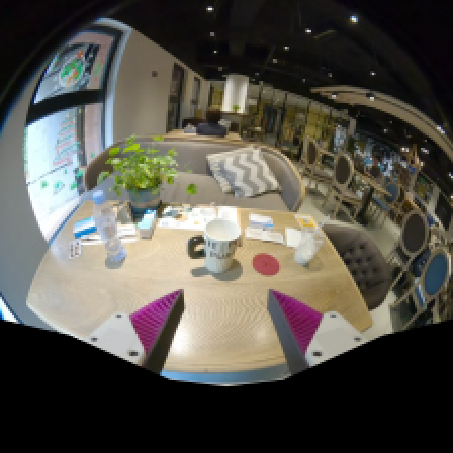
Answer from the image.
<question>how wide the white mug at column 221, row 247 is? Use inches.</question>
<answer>around 4.7 inches</answer>
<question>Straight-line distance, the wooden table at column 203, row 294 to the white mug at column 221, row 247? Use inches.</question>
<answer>around 5.2 inches</answer>
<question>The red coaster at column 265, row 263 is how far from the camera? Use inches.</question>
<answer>around 21.1 inches</answer>
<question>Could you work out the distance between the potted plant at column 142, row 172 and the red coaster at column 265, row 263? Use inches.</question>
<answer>around 19.7 inches</answer>
